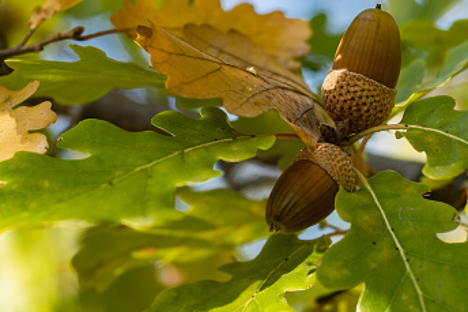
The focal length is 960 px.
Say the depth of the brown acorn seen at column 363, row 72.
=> Approx. 23.0 centimetres.
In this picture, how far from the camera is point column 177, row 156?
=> Approx. 20.9 centimetres.
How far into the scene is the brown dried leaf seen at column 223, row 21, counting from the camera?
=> Approx. 27.2 centimetres.
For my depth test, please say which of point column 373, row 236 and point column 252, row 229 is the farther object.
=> Point column 252, row 229.
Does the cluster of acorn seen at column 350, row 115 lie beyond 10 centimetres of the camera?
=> Yes.
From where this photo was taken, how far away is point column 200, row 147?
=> Approx. 21.2 centimetres.
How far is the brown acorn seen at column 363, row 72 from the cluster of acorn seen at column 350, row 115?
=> Approx. 1.1 centimetres.
